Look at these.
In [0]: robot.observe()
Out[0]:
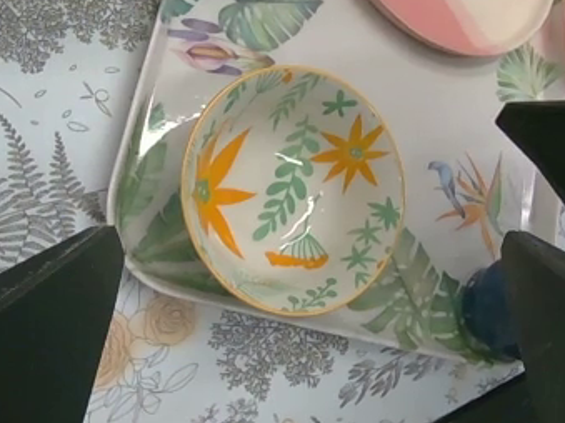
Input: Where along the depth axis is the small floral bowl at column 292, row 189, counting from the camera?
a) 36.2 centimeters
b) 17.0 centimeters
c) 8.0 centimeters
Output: a) 36.2 centimeters
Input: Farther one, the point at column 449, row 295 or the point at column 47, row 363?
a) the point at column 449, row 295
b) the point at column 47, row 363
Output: a) the point at column 449, row 295
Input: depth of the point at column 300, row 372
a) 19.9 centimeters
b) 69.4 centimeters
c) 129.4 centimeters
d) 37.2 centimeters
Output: d) 37.2 centimeters
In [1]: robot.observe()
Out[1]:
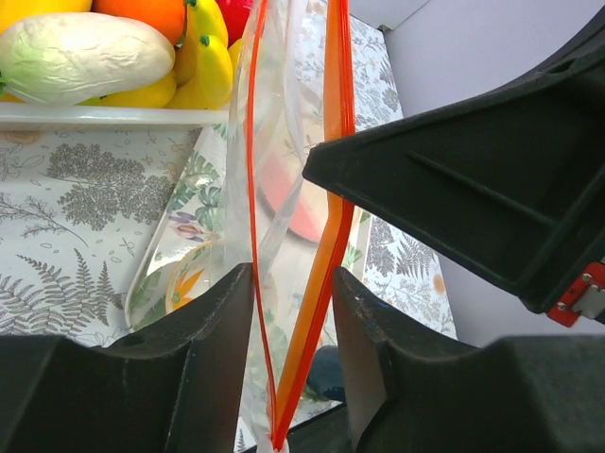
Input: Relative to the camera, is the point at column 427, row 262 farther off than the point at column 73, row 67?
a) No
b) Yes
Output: b) Yes
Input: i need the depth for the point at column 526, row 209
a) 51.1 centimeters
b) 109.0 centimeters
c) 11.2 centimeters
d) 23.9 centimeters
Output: c) 11.2 centimeters
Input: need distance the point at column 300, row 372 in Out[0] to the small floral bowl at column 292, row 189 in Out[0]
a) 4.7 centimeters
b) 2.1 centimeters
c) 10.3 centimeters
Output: c) 10.3 centimeters
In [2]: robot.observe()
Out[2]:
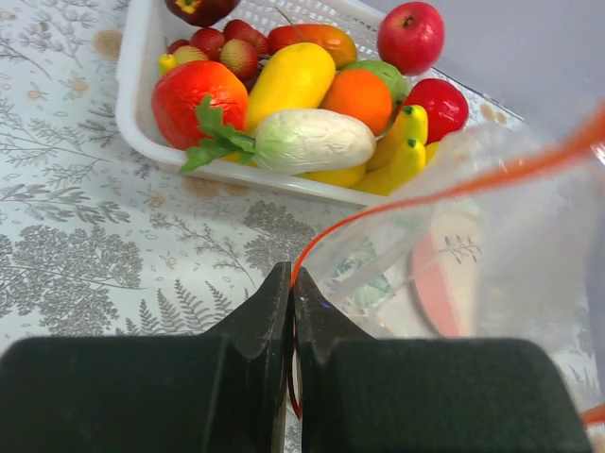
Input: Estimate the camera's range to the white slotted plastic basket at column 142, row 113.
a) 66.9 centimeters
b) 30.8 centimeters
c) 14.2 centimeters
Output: b) 30.8 centimeters
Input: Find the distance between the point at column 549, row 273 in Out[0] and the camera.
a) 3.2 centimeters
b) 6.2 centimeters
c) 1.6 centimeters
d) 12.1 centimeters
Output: d) 12.1 centimeters
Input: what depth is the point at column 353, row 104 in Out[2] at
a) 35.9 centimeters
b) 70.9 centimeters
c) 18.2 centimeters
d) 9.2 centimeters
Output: a) 35.9 centimeters
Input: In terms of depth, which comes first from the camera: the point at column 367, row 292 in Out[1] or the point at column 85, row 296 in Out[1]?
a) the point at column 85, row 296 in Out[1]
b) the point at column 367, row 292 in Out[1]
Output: b) the point at column 367, row 292 in Out[1]
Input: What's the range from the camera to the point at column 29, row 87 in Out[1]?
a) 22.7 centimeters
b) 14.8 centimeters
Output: a) 22.7 centimeters
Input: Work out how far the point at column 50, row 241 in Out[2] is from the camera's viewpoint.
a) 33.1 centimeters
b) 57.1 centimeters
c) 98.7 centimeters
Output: a) 33.1 centimeters
